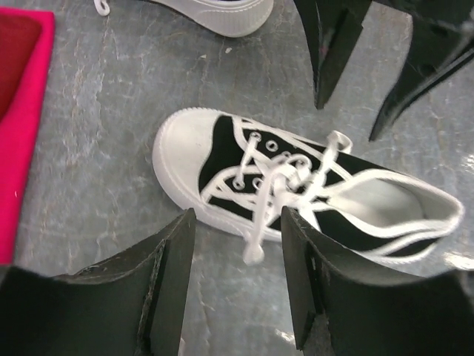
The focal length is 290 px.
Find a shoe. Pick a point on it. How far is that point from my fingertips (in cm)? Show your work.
Where the fingertips would meet: at (237, 215), depth ≈ 14.9 cm
Shoe: at (235, 168), depth ≈ 23.2 cm
Ahead = object depth − fingertip depth = 23.2 − 14.9 = 8.3 cm
Right of the fingertips ≈ -0.3 cm
Down from the fingertips ≈ -2.7 cm
Distance = √(ahead² + right² + down²) = √(8.3² + (-0.3)² + (-2.7)²) = 8.7 cm
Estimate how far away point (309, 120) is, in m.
0.296
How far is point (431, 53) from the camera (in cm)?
13.3
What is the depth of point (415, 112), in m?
0.308
